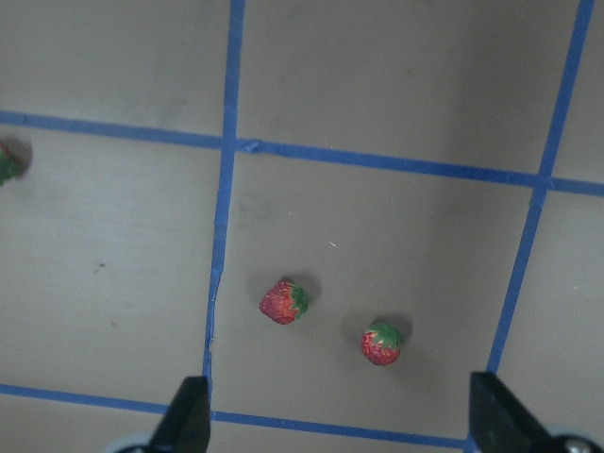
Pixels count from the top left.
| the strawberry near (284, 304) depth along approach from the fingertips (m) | 0.166 |
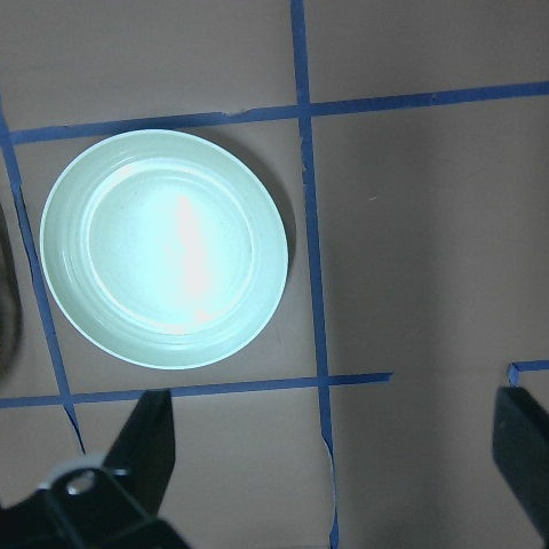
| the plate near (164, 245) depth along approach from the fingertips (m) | 0.287 |
